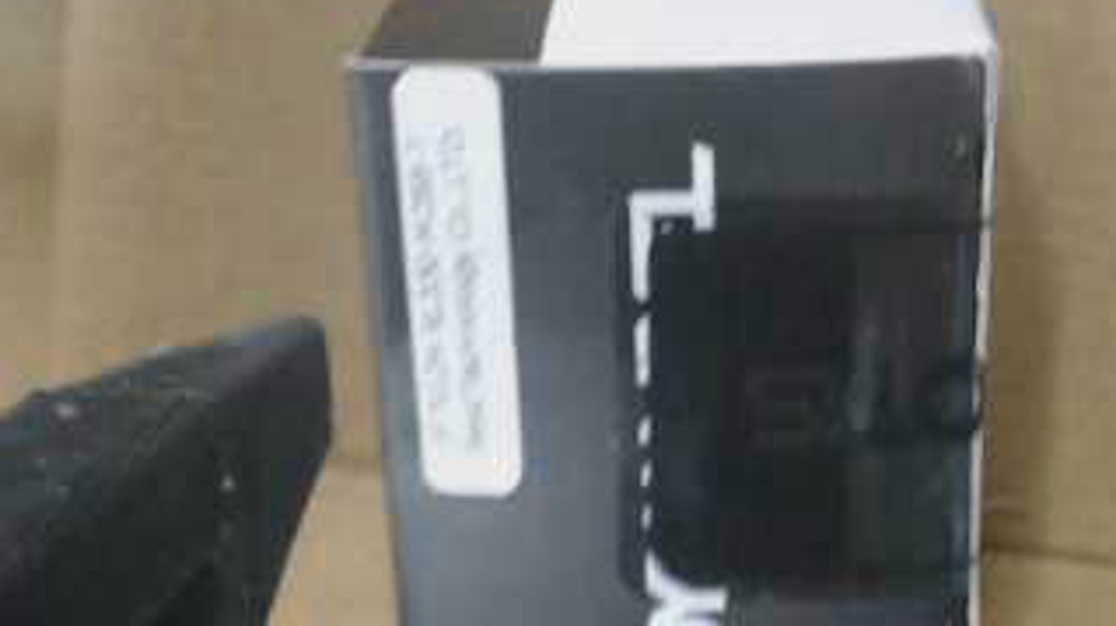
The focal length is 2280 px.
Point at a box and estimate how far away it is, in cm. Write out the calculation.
Position in the image: (673, 131)
Endpoints: (372, 311), (984, 311)
Size in pixels = 984 - 372 = 612 px
True size ≈ 4.6 cm
Depth = focal length × true size / size in pixels = 2280 × 4.6 / 612 = 17.1 cm
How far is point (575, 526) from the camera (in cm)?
17.6
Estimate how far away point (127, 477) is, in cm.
11.7
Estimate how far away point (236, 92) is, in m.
0.22
